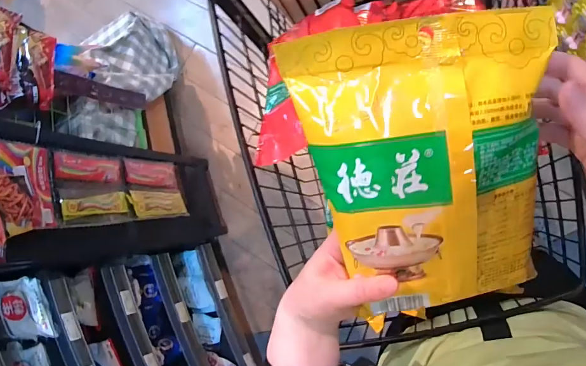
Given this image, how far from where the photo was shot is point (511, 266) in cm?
27.1

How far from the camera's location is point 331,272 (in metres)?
0.312

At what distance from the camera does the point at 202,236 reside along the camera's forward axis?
1.473m

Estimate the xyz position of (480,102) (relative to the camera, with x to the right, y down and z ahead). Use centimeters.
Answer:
(10.8, -4.5, 20.5)

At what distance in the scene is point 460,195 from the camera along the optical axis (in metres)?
0.228

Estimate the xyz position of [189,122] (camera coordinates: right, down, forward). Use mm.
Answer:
(-457, -250, 1653)

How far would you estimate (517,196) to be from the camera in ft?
0.771

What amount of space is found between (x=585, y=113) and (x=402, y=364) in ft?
1.255

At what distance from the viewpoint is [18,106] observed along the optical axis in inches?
31.61

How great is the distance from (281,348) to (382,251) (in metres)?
0.161

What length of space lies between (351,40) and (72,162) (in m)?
0.922

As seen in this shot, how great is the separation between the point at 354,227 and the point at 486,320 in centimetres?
27.7

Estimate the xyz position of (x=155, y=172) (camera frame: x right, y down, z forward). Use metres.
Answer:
(-0.453, -0.021, 1.226)

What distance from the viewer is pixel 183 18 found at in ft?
5.595

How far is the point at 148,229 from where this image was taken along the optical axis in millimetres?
1290

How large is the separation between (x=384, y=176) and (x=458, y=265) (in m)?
0.097

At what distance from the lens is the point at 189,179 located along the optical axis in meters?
1.530
